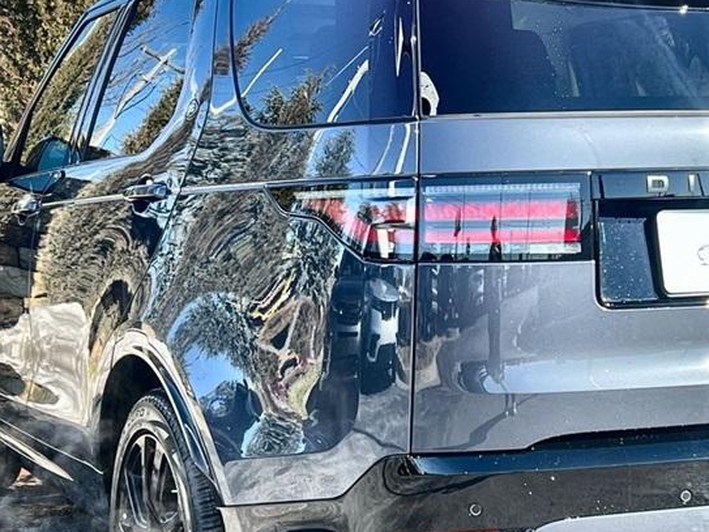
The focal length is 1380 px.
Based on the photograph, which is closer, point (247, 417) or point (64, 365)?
point (247, 417)

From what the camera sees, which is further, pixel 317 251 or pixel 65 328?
pixel 65 328

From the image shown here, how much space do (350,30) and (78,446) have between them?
1606 millimetres

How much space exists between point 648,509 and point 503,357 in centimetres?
41

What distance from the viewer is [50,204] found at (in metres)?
4.14

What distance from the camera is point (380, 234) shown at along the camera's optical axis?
2.56m

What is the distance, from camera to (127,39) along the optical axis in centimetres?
403

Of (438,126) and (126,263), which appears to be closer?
(438,126)

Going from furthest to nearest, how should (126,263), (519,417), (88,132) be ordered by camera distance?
(88,132), (126,263), (519,417)

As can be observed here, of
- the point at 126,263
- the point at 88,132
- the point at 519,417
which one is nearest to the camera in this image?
the point at 519,417

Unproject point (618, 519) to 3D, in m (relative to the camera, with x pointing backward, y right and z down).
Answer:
(-2.55, 0.49, 0.47)

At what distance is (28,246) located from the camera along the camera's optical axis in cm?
428

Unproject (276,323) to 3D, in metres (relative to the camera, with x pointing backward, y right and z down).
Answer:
(-2.73, -0.15, 0.11)

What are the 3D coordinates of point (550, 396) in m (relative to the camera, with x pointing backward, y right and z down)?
(-2.52, 0.36, 0.24)

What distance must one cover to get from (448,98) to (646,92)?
0.40 meters

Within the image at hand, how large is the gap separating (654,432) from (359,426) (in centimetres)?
56

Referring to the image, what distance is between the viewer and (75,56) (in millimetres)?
4534

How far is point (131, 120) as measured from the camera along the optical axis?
3.76m

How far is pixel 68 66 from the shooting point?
15.0 feet

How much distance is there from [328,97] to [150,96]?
98 cm

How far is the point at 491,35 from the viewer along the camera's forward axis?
2.69 metres

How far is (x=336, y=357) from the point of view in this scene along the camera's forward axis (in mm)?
2602

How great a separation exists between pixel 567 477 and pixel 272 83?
1113mm
